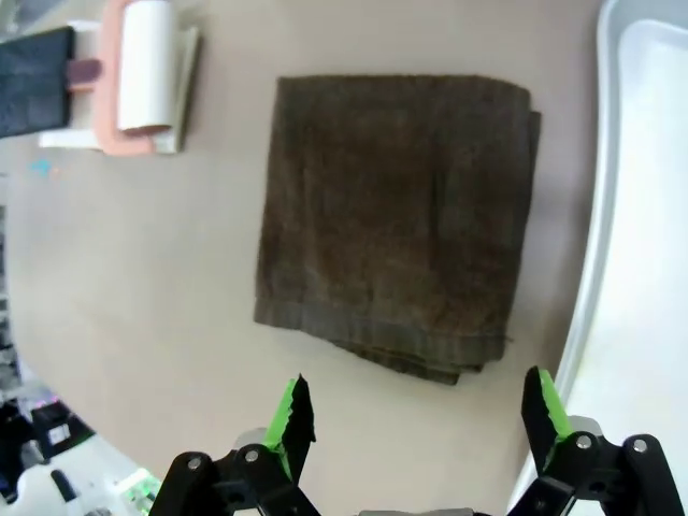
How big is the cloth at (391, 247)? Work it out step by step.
Actual size ≈ 16.9 cm
Endpoints: (377, 364), (412, 75)
Size in the image = √((412 - 377)² + (364 - 75)²) = 291 px
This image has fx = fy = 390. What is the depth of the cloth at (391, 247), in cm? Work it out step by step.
Distance from the camera = focal length × actual size / size in the image = 390 × 16.9 / 291 = 22.6 cm
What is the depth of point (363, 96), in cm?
21.1
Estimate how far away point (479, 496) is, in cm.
21.4
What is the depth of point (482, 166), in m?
0.19
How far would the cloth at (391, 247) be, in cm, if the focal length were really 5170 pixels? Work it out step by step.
Distance from the camera = focal length × actual size / size in the image = 5170 × 16.9 / 291 = 300.3 cm
